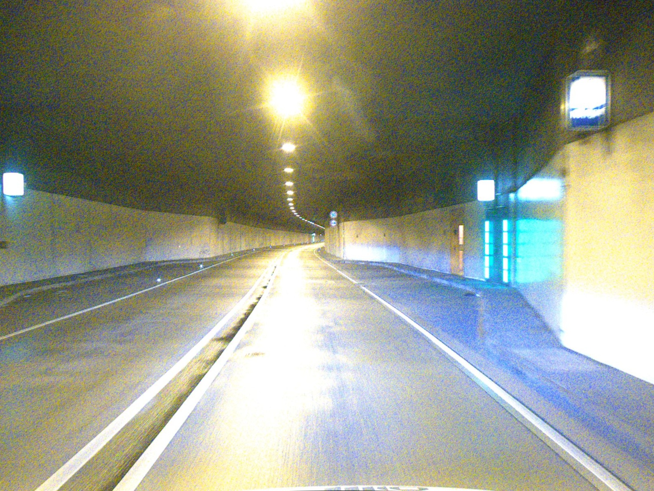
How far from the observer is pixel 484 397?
21.4ft

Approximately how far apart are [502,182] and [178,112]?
9728 mm

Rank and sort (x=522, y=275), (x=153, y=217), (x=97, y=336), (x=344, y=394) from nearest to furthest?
(x=344, y=394) → (x=97, y=336) → (x=522, y=275) → (x=153, y=217)

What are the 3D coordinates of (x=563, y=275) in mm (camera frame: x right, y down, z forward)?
(3485, 414, 9662)

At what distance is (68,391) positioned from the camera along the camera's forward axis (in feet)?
22.3

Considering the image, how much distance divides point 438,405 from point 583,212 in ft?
11.7

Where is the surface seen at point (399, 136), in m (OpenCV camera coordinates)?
(2.56, -3.63, 23.09)

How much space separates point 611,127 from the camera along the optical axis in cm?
753

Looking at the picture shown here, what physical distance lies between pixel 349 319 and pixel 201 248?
34.0 metres

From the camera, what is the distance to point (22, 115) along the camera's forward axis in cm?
1959

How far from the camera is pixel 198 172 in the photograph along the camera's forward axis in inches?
1469

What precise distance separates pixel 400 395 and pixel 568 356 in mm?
2434

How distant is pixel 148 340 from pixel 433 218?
2121cm

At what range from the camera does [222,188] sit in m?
50.2

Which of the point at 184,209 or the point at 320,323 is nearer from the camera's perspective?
the point at 320,323

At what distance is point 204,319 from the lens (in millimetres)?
12851

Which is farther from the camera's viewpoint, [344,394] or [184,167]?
[184,167]

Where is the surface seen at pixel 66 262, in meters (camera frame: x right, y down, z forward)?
(-9.40, 0.58, 24.00)

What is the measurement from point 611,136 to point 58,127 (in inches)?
743

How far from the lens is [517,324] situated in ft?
34.3

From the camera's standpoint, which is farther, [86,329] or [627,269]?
[86,329]

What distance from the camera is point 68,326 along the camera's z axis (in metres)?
11.7

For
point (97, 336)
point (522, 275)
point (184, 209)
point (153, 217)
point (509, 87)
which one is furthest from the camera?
point (184, 209)
